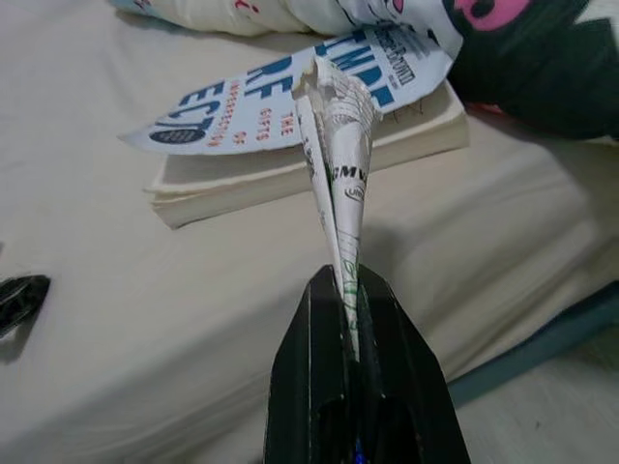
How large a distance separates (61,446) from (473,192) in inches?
11.33

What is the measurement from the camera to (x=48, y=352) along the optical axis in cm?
25.2

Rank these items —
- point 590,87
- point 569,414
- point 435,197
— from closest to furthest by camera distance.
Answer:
1. point 590,87
2. point 435,197
3. point 569,414

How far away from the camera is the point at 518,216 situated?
0.746 ft

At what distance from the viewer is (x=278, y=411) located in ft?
0.217

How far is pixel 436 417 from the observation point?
63 millimetres

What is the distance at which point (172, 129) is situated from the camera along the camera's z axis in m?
0.289

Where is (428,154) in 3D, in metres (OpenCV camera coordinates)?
(0.072, -0.045, 0.238)

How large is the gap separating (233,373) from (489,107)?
8.62 inches

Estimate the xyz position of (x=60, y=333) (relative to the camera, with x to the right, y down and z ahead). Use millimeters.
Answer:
(-164, 69, 257)

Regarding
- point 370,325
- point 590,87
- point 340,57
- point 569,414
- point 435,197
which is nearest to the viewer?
point 370,325

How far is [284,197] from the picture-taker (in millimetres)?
258

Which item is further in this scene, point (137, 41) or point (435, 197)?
point (137, 41)

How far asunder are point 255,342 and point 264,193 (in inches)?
3.70

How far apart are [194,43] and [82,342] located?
1.192ft

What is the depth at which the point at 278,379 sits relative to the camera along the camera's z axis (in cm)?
7.2

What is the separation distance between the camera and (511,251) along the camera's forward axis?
0.784ft

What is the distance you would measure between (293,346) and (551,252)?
0.770 ft

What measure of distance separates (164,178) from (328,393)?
0.810 ft

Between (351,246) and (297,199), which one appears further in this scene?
(297,199)

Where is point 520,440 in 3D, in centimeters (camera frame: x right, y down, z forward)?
(27.9, 28.1, 51.6)

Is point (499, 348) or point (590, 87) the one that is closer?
point (590, 87)

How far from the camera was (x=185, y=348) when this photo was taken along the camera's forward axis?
230 mm
